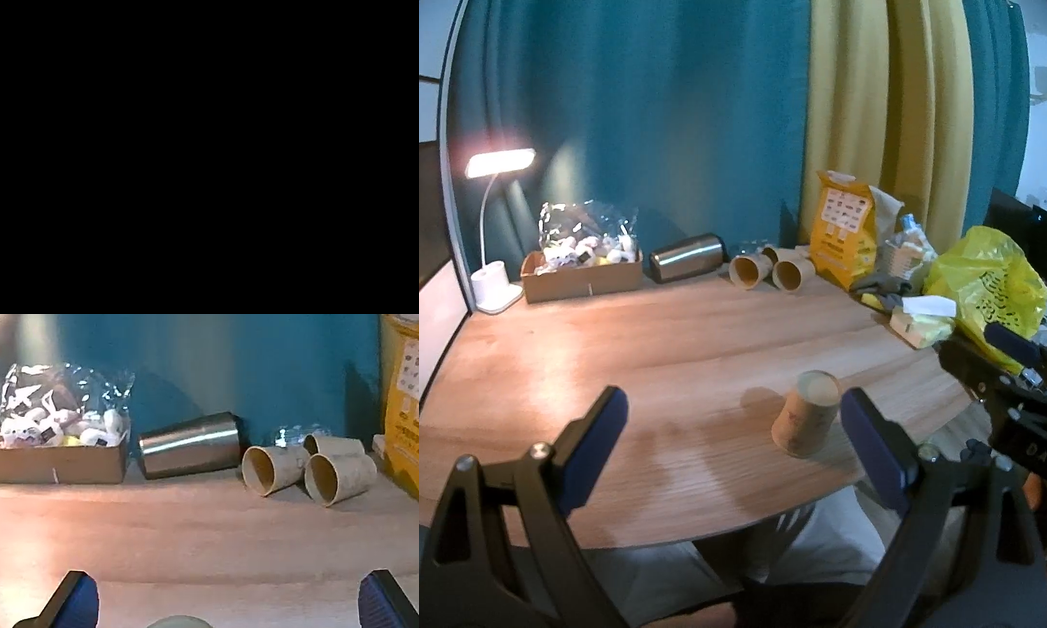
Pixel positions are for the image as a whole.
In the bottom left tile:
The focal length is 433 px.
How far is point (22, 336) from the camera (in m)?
0.666
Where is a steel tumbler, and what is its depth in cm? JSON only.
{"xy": [191, 443], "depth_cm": 66.4}
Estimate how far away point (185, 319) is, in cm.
67.7
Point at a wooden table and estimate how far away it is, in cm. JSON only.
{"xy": [234, 547], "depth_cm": 49.9}
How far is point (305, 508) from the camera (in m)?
0.580
